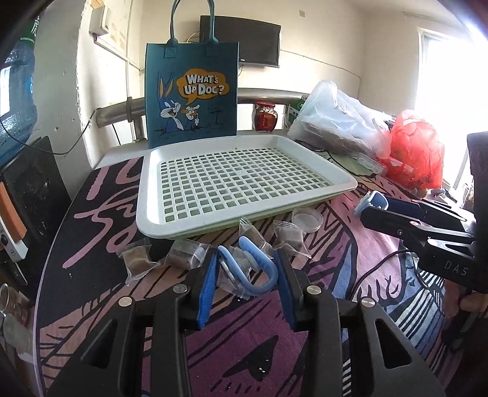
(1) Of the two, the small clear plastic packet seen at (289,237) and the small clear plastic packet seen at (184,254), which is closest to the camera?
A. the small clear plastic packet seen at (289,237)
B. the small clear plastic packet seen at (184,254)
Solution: B. the small clear plastic packet seen at (184,254)
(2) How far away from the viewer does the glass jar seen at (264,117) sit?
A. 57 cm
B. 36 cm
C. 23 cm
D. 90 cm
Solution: A. 57 cm
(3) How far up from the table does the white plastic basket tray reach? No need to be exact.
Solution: 4 cm
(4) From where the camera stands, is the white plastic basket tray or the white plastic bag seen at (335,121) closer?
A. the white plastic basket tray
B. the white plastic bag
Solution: A. the white plastic basket tray
